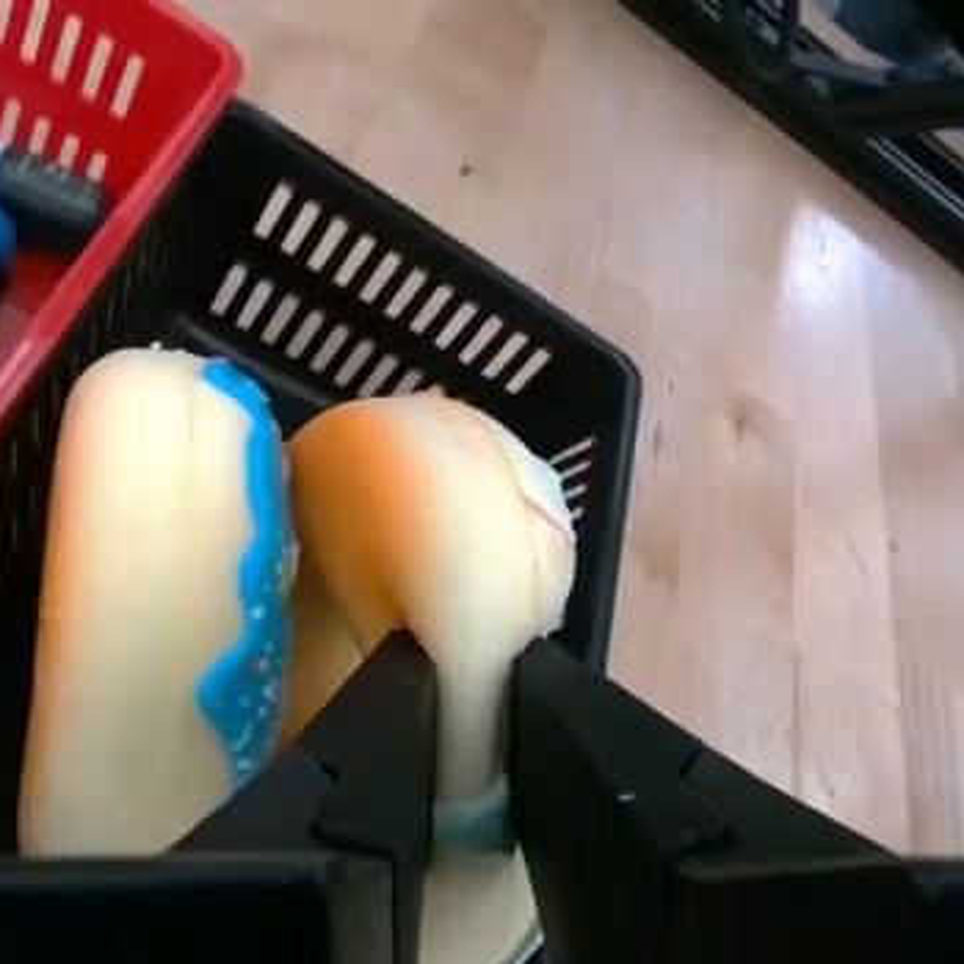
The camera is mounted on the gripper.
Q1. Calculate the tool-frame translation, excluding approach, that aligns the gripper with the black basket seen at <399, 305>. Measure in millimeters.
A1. Move 6 millimeters left and 29 millimeters up.

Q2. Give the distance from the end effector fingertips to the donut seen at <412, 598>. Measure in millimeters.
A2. Approximately 15 millimeters.

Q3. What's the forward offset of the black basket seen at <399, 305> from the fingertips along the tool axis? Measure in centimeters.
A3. About 10.8 centimeters, forward only.

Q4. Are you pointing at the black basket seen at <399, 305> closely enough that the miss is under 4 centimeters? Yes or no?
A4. yes

